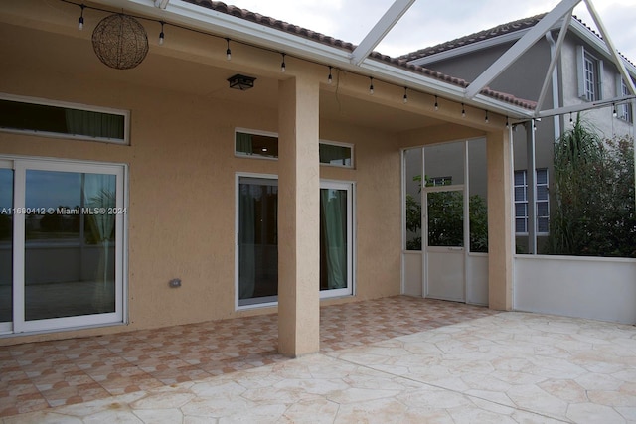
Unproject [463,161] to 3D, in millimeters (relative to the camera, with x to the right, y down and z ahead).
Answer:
(2557, -890, 8648)

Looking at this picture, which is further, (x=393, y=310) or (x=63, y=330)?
(x=393, y=310)

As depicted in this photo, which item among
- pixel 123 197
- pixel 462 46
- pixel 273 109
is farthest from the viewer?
pixel 462 46

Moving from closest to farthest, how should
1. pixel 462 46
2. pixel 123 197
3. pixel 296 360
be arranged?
pixel 296 360
pixel 123 197
pixel 462 46

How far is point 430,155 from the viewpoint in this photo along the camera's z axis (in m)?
9.97

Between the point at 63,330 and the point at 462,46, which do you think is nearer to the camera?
the point at 63,330

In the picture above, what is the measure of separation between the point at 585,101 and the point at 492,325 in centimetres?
629

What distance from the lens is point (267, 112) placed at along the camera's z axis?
7414 millimetres

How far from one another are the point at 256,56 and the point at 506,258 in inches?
204

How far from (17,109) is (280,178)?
3050 mm

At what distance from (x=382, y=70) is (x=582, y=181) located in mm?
4658

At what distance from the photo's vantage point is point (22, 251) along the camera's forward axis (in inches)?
213

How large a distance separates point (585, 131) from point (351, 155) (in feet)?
13.8

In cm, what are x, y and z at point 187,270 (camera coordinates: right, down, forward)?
(-174, 78, 654)

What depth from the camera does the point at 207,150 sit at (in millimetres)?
6766

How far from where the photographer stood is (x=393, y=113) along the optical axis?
7.77 metres

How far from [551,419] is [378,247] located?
225 inches

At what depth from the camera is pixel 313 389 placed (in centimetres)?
395

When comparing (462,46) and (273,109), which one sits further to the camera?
(462,46)

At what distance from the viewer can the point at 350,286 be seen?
28.0 ft

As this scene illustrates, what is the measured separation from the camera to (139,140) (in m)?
6.20

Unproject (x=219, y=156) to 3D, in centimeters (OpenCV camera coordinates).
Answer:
(-138, -78, 688)

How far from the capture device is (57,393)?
386cm
